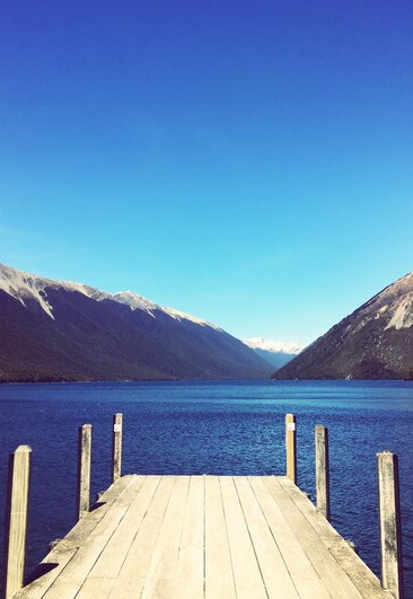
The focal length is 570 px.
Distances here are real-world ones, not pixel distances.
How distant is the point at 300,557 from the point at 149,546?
2.42m

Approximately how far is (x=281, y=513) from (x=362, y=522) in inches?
412

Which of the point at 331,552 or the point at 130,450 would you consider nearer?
the point at 331,552

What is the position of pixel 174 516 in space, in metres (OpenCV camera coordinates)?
(-0.64, 4.33, 11.40)

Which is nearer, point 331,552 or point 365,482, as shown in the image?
point 331,552

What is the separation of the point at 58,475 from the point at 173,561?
2389 centimetres

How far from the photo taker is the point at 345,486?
1069 inches

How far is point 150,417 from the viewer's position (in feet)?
244

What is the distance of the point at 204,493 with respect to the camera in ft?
44.9

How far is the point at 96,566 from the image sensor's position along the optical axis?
8220 millimetres

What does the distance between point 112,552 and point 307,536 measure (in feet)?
11.0

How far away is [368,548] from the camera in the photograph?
57.7 ft

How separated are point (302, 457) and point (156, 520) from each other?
26.2 m

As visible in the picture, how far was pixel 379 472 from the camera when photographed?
28.0 ft

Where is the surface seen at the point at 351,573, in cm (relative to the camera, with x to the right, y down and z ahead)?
(204, 386, 809)

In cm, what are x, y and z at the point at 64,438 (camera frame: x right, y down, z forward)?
(-1239, 1219, 4970)

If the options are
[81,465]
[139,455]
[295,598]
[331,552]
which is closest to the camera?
[295,598]

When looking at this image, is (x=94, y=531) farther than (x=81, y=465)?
No

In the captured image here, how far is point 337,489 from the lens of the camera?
87.1 ft

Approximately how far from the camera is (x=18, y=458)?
25.8 ft

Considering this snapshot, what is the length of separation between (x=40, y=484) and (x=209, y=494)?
17216 millimetres

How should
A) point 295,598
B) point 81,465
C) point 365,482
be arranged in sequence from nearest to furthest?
point 295,598 < point 81,465 < point 365,482

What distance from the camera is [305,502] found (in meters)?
12.5
